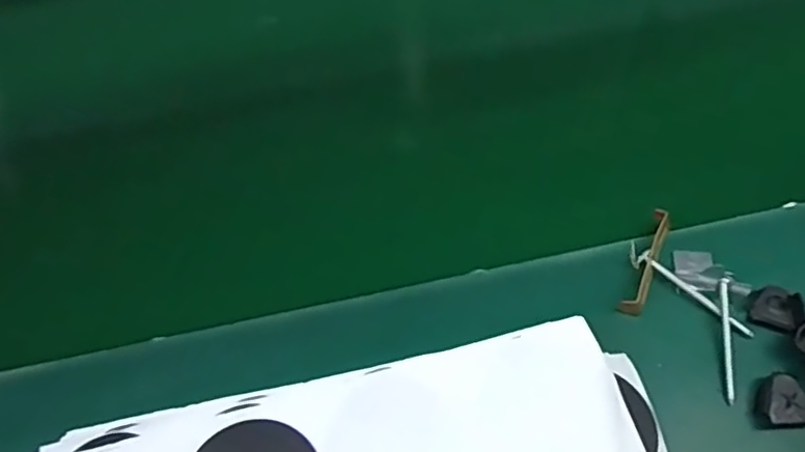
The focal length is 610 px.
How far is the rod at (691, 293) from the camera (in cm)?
49.7
